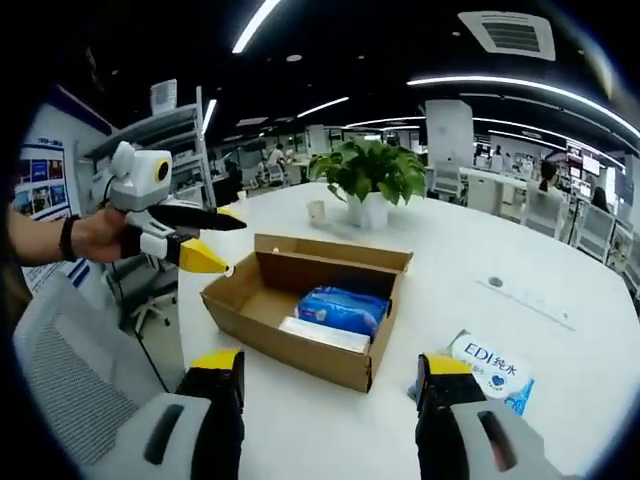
Input: what is distance of the wipes pack at (487, 371) to the camera
I need it in mm. Number only.
Output: 155
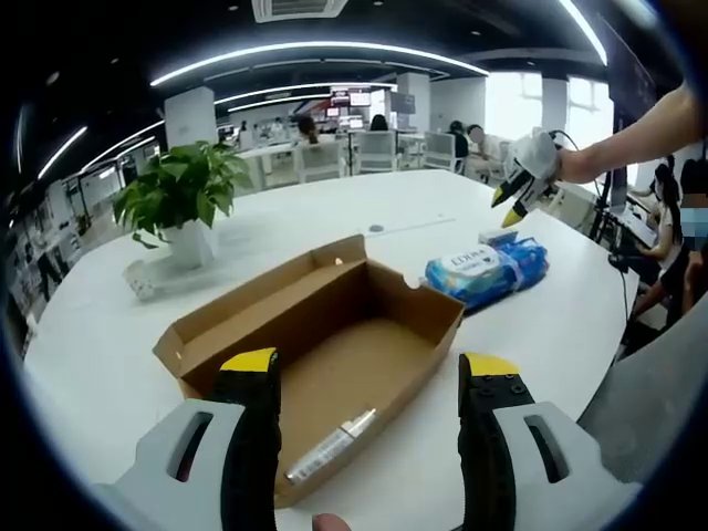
Input: what is distance of the leafy green plant at (183, 183) to the camera
I need it in mm. Number only.
Output: 357
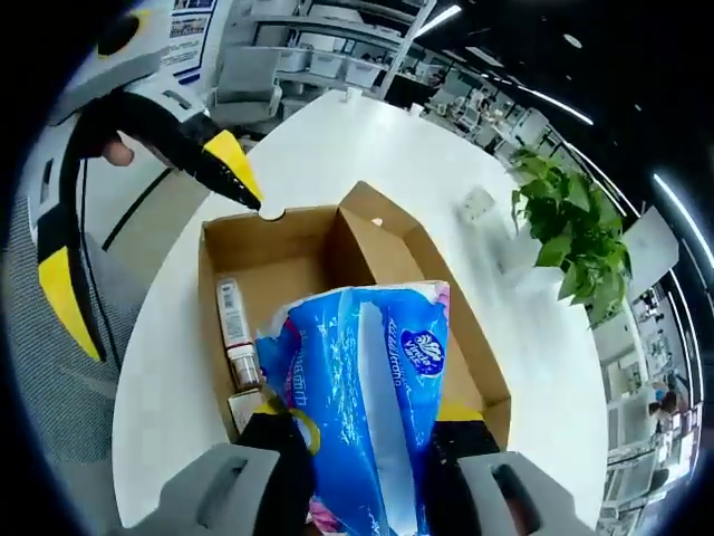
Input: what is distance of the tissue pack at (363, 402) to the camera
I need it in mm. Number only.
Output: 69
